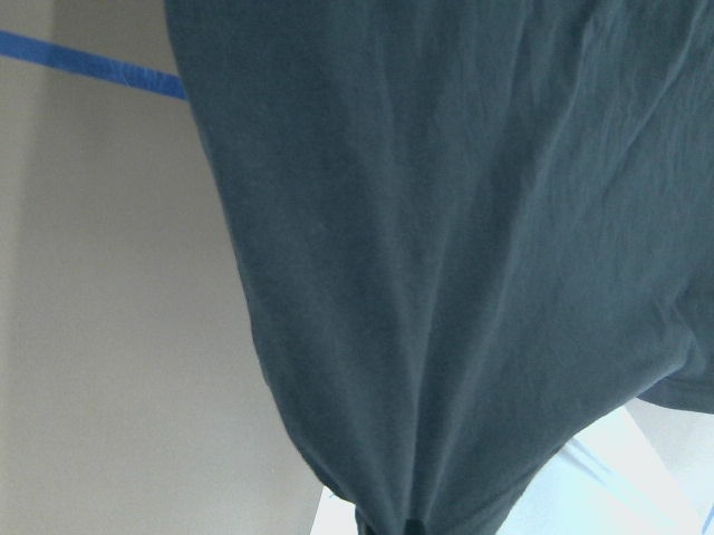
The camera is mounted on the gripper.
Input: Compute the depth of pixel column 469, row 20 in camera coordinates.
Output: Estimated at 22.8 centimeters.
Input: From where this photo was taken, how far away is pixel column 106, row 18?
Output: Looks like 22.4 centimeters.
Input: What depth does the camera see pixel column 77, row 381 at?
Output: 27.3 centimeters, roughly.
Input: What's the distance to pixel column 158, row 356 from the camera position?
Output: It's 28.4 centimeters away.
